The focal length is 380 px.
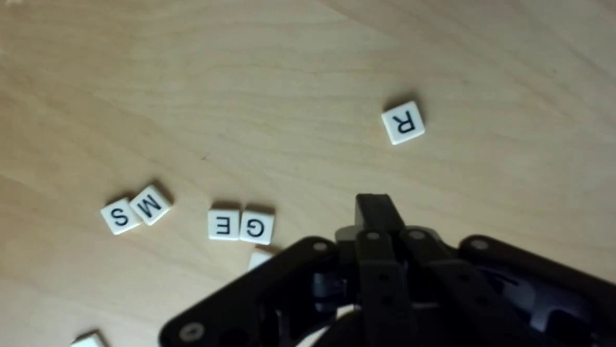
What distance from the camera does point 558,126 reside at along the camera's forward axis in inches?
8.10

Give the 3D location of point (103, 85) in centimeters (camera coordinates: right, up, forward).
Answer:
(-11.7, 5.0, 21.8)

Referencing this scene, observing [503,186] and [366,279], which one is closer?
[366,279]

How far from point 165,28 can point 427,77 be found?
0.475ft

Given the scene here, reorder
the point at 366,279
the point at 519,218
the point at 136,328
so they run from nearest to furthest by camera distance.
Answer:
the point at 366,279
the point at 519,218
the point at 136,328

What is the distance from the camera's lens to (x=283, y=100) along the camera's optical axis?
21.3 cm

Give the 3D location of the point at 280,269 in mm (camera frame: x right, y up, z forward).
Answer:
(-8, -27, 109)

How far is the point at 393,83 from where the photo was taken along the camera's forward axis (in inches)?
8.15

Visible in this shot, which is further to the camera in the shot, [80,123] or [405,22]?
[80,123]

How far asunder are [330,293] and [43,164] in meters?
0.20

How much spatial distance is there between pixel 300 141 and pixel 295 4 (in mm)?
73

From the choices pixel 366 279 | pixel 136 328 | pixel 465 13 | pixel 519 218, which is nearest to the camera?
pixel 366 279

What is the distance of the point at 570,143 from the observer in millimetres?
207

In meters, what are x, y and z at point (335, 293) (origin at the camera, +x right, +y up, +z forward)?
(0.009, -0.039, 0.124)

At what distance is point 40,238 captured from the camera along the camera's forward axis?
0.24 meters

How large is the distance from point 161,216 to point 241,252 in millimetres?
54

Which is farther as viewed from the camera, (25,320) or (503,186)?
(25,320)

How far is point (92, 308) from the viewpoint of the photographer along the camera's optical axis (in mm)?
253

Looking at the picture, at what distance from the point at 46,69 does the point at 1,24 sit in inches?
1.30

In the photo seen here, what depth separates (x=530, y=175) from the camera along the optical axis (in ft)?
0.70

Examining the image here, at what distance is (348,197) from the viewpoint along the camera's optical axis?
22.3cm

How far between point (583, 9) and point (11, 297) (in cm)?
38.0

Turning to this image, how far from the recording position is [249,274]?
0.352ft
